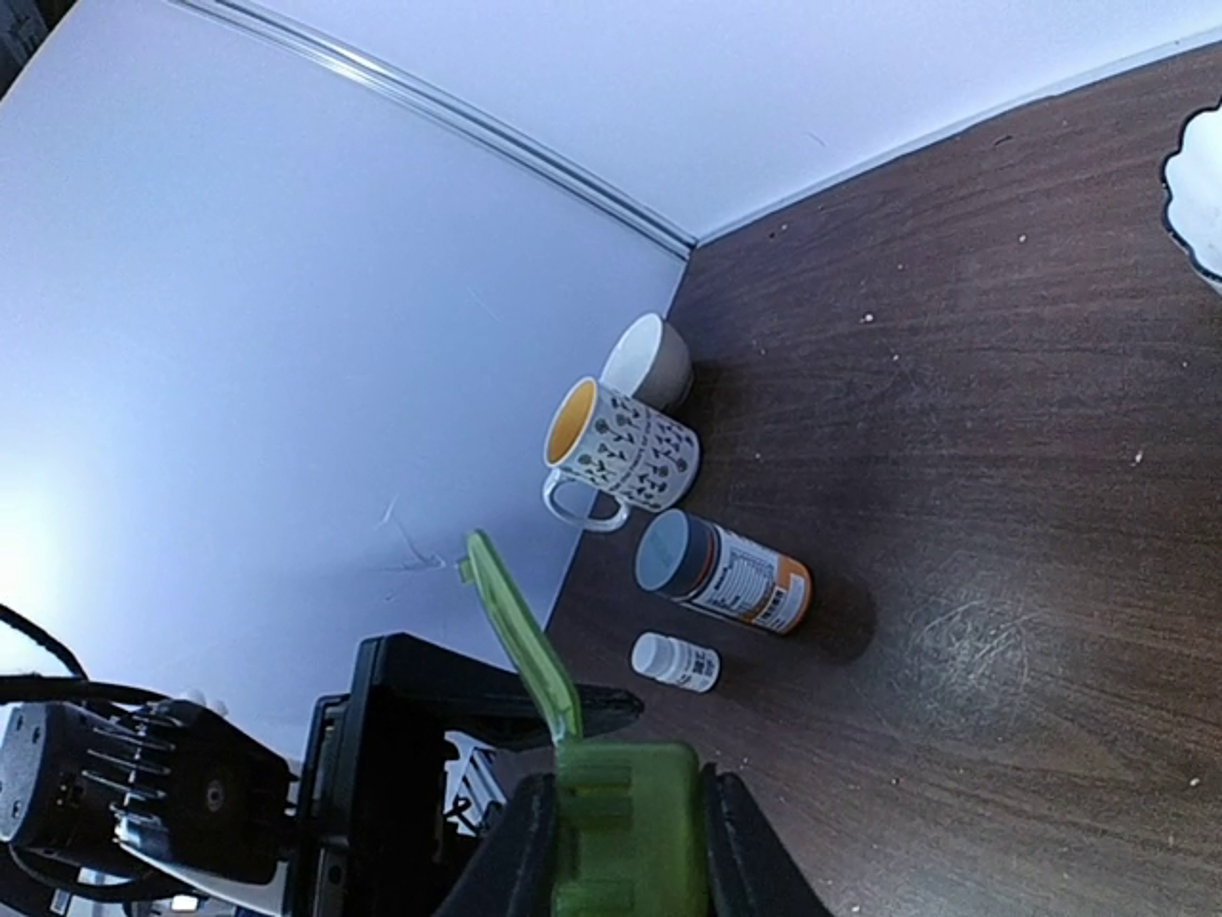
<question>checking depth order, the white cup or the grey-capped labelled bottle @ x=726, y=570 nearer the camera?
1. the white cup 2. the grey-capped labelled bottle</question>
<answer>2</answer>
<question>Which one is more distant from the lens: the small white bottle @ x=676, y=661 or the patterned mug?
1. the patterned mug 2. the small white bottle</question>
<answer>1</answer>
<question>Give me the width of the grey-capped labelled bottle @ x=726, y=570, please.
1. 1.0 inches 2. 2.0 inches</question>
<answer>2</answer>
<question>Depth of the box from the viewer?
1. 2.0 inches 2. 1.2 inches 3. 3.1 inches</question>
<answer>3</answer>
